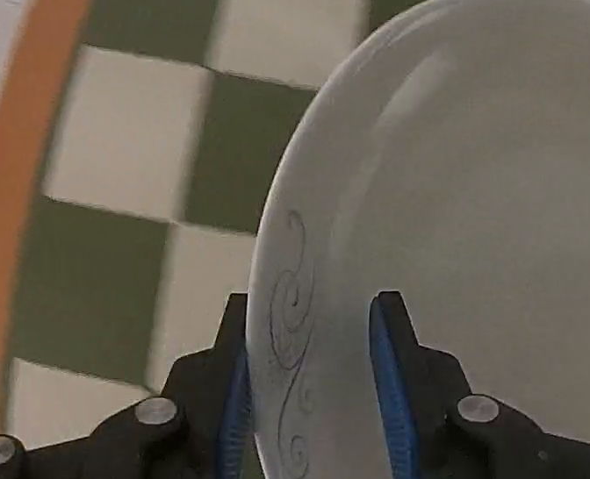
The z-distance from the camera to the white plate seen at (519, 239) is 15.0 cm.
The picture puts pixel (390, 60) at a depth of 12.6 cm.
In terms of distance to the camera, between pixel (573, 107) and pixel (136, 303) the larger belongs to pixel (136, 303).
